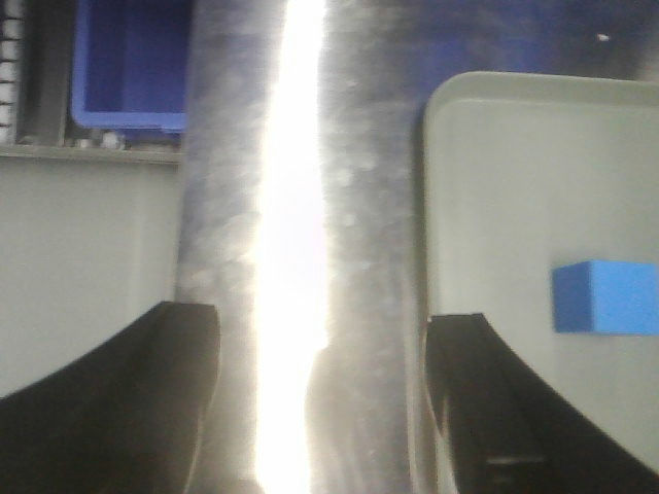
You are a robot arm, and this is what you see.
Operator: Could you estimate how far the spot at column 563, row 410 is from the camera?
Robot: 3.2 in
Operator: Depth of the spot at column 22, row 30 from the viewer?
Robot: 32.2 in
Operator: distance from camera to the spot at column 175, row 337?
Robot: 4.1 in
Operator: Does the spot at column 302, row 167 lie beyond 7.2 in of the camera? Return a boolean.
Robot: true
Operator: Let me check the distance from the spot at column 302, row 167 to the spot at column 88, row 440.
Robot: 8.7 in
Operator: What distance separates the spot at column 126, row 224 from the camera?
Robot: 40.0 in
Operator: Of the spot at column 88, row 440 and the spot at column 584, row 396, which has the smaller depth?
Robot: the spot at column 88, row 440
